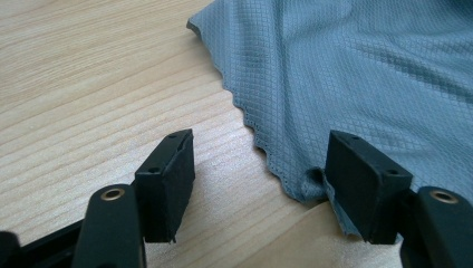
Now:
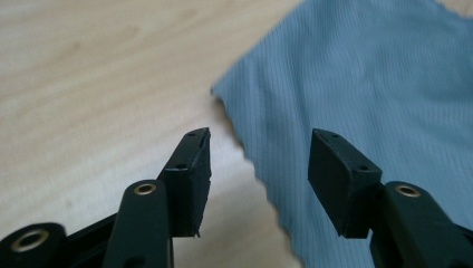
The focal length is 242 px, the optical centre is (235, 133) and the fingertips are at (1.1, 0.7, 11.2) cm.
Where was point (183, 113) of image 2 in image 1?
[160, 49]
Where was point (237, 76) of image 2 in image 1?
[215, 7]
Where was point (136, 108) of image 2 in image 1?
[112, 48]
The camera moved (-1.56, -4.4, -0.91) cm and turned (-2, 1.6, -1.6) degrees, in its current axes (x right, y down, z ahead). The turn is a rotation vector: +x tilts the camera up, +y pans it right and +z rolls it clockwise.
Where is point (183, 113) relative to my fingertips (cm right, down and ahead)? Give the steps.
In image 1: (160, 49)
Lens distortion: small
Corrected for the turn = (160, 49) rotated by (2, -1.6, 1.6) degrees = (154, 36)
Parallax in y = 36 - 113 = -77 px
Pixels from centre = 36 - 133 = -97 px
Depth = (focal length × move down - pixels from centre × move ahead) / parallax = (242 × (-4.4) - (-97) × (-0.91)) / (-77) = (-1064.8 - 88.27) / (-77) = -1153.07 / (-77) = 15.0 cm
Right of the camera = (x - centre x) × depth / focal length = (183 - 235) × 15.0 / 242 = -3.2 cm
Down from the camera = (y - centre y) × depth / focal length = (113 - 133) × 15.0 / 242 = -1.2 cm
From the fingertips = (right, down, depth) - fingertips = (-3.2, -1.2, 15.0) - (1.1, 0.7, 11.2) = (-4.3, -1.9, 3.8) cm
Would the fingertips close on that exact spot? no
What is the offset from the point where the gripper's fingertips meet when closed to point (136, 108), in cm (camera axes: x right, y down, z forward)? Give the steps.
In image 1: (112, 48)
Lens distortion: small
Corrected for the turn = (112, 48) rotated by (2, -1.6, 1.6) degrees = (104, 33)
Parallax in y = 33 - 108 = -75 px
Pixels from centre = 33 - 133 = -100 px
Depth = (focal length × move down - pixels from centre × move ahead) / parallax = (242 × (-4.4) - (-100) × (-0.91)) / (-75) = (-1064.8 - 91) / (-75) = -1155.8 / (-75) = 15.4 cm
Right of the camera = (x - centre x) × depth / focal length = (136 - 235) × 15.4 / 242 = -6.3 cm
Down from the camera = (y - centre y) × depth / focal length = (108 - 133) × 15.4 / 242 = -1.6 cm
From the fingertips = (right, down, depth) - fingertips = (-6.3, -1.6, 15.4) - (1.1, 0.7, 11.2) = (-7.4, -2.3, 4.2) cm
Would the fingertips close on that exact spot? no
